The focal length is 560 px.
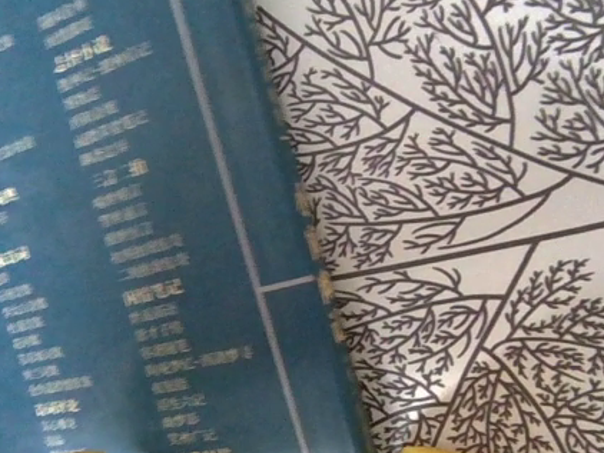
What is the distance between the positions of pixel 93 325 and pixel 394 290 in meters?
0.053

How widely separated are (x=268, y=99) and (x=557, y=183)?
43mm

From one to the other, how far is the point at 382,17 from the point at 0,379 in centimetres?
9.6

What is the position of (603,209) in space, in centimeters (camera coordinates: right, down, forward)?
(4.1, -0.2, 8.0)

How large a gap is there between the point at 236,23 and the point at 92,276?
0.159ft

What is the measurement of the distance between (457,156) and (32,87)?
0.232ft

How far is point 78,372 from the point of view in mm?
98

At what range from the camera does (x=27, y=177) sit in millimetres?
96

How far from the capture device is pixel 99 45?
0.293ft

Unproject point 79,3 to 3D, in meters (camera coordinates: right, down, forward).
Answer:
(-0.036, -0.036, 0.090)

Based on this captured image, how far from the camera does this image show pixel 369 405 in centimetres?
9.3

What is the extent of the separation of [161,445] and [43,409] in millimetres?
26

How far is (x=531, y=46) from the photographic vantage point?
0.081 m

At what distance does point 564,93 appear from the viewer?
80 millimetres

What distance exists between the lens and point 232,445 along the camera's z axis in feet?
0.300

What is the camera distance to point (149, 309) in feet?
0.304

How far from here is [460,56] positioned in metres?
0.083

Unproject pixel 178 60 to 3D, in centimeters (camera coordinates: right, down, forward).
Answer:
(-1.9, -2.6, 8.6)
